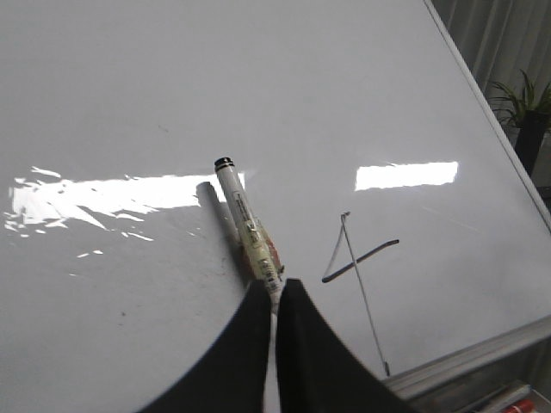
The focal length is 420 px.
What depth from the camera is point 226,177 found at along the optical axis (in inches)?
12.40

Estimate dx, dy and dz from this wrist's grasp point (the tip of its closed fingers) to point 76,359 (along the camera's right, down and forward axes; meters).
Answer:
(-0.107, 0.059, 0.115)

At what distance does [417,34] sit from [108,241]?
1.717 feet

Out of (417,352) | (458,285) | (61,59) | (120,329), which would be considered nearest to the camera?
(120,329)

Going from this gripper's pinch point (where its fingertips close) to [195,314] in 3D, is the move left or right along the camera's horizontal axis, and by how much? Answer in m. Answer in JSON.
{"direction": "left", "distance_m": 0.052}

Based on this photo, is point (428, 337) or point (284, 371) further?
point (428, 337)

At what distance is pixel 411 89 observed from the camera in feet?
1.747

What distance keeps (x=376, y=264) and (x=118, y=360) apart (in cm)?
22.2

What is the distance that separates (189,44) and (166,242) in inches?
7.26

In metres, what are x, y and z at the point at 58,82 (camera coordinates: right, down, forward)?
(-0.150, -0.074, 0.296)

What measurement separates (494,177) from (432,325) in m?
0.255

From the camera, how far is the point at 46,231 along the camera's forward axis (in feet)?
0.825

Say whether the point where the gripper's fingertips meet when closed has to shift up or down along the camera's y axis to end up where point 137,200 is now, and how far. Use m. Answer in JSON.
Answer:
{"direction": "up", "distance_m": 0.025}

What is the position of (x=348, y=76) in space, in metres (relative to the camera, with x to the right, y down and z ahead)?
(0.080, -0.126, 0.474)

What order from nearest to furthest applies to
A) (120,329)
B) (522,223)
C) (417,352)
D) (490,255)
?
(120,329) → (417,352) → (490,255) → (522,223)

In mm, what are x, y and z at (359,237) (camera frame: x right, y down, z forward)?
(74, 43, 376)

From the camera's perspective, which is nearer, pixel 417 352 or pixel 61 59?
pixel 61 59

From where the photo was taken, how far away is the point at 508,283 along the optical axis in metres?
0.458

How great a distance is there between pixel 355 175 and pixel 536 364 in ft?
1.334

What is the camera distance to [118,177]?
287mm

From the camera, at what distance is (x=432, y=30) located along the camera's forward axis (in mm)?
642

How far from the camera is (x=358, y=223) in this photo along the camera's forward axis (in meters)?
0.383

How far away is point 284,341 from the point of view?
9.0cm

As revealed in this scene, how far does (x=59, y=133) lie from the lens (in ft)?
0.922

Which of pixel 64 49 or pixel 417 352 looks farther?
pixel 417 352

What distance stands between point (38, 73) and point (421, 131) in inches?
15.51

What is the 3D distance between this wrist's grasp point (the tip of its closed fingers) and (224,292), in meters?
0.180
